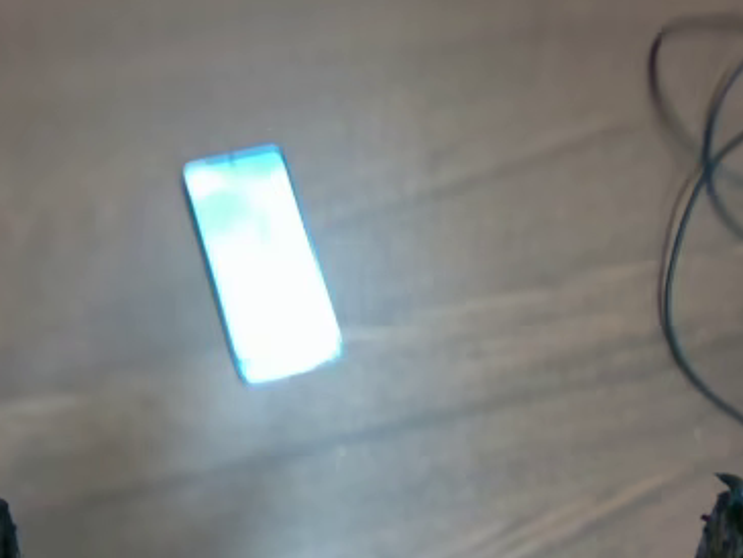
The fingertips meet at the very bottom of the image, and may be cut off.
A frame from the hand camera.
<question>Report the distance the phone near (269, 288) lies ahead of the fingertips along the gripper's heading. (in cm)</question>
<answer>34.6 cm</answer>
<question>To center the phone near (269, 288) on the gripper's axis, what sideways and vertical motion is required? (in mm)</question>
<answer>47 mm to the left, 121 mm down</answer>
